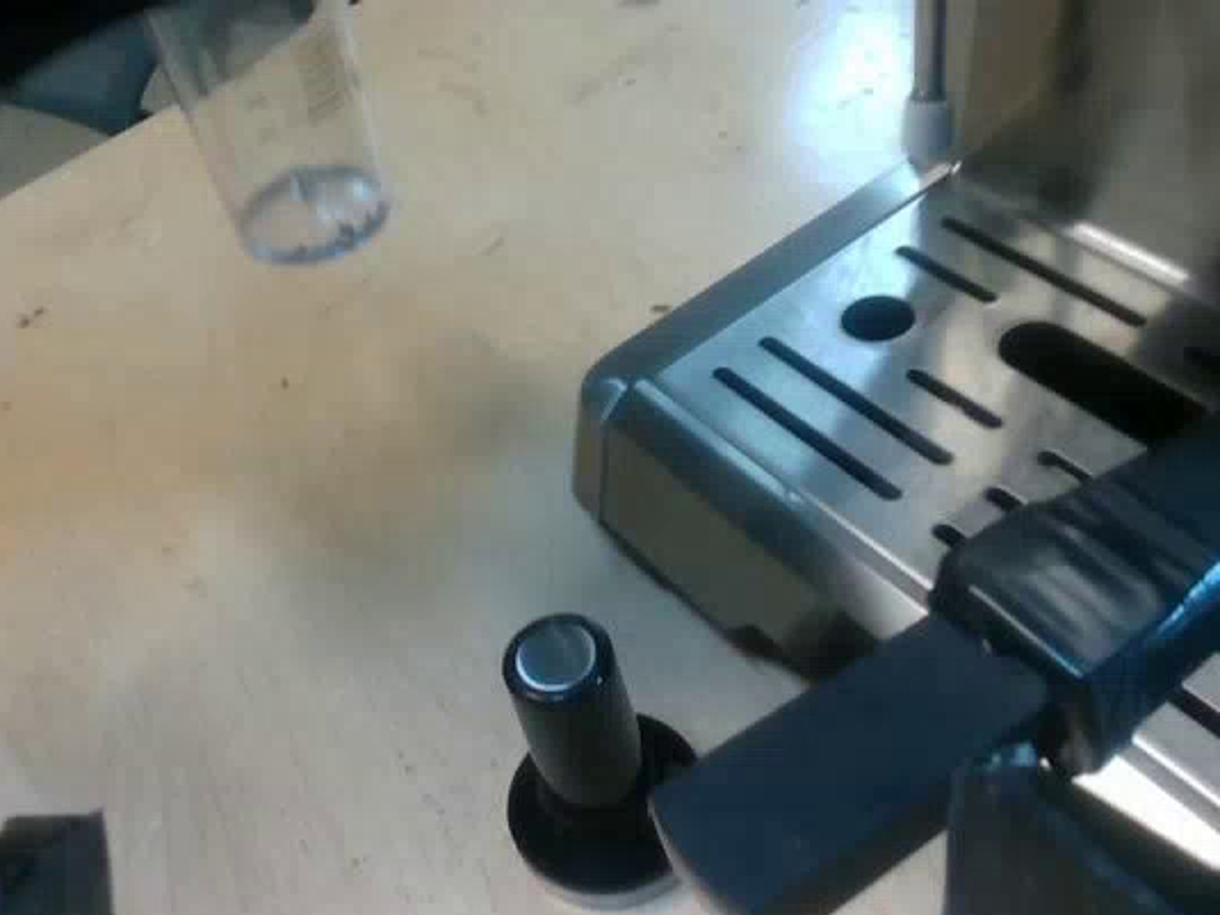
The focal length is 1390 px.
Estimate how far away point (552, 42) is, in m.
0.604
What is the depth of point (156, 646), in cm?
42.8
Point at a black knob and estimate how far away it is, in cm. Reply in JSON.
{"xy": [584, 831], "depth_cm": 33.1}
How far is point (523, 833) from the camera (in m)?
0.342
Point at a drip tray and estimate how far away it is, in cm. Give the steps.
Pixel: (929, 363)
Opposite edges: (651, 567), (1096, 252)
Span in pixels = sqrt((1096 - 651)^2 + (567 - 252)^2) = 545 px
True span: about 13.8 cm
Depth = focal length * true span / span in pixels = 1390 * 13.8 / 545 = 35.2 cm
